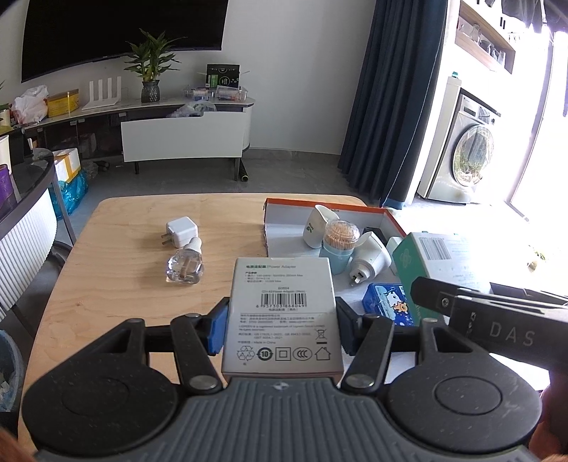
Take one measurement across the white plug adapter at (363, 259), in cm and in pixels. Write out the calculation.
Physical size ≈ 6.0 cm
Edge pixels: (349, 271), (383, 245)
Apparent size = √((383 - 349)² + (271 - 245)²) = 43 px
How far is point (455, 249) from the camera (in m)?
0.17
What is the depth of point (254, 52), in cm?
124.6
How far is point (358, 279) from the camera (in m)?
0.34
